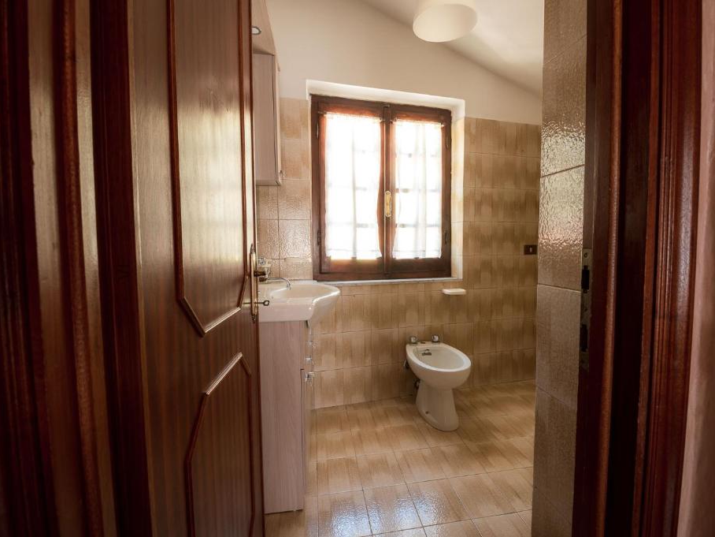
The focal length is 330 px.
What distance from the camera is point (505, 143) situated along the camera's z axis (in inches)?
102

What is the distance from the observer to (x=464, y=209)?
8.40ft

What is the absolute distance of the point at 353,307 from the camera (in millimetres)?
2388

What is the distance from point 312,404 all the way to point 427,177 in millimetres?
1882

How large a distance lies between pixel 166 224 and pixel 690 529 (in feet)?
3.21

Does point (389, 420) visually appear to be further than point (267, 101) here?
Yes

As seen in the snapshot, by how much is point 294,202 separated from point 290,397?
129 cm

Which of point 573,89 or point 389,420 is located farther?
point 389,420

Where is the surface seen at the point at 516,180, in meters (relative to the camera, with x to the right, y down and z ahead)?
(1.33, -0.73, 2.64)

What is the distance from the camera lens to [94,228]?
1.17 feet

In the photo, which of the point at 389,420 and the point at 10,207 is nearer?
the point at 10,207

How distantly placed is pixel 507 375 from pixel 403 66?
2.58 metres

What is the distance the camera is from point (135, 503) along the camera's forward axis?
1.38ft

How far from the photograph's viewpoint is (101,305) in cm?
37

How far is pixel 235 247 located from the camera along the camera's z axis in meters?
0.84

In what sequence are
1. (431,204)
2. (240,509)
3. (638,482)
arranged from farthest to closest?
1. (431,204)
2. (240,509)
3. (638,482)

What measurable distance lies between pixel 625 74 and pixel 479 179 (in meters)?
2.21

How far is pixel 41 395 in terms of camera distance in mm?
302

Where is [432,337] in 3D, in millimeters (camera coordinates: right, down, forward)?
(579, 521, 2450)

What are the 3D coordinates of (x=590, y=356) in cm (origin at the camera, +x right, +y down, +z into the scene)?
(40, 15, 54)

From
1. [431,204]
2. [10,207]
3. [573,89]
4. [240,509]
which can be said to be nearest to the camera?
[10,207]

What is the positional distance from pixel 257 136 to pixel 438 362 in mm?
1835

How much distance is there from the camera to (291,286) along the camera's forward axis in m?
2.01
